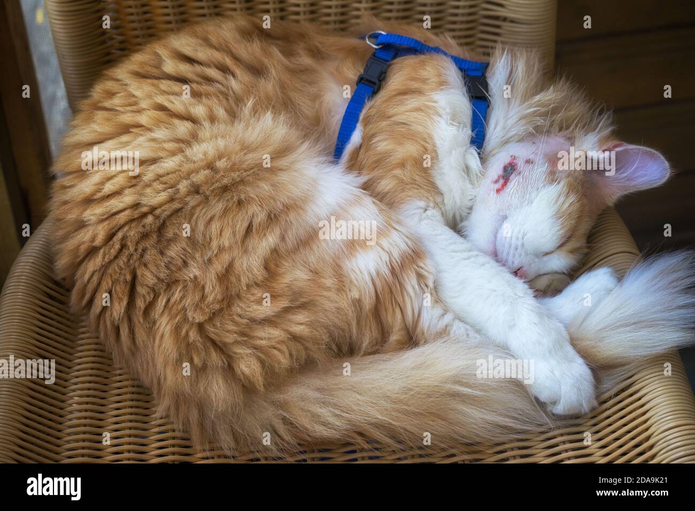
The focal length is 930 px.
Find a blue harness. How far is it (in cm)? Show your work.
Location: (379, 73)
Edges: (358, 83), (486, 83)
Apparent size = 486 − 358 = 128 px
Physical size ≈ 9.5 cm
Distance = focal length × physical size ÷ apparent size = 930 × 9.5 ÷ 128 = 69.0 cm
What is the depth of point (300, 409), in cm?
56.9
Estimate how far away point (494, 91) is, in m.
0.697
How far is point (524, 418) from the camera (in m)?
0.585
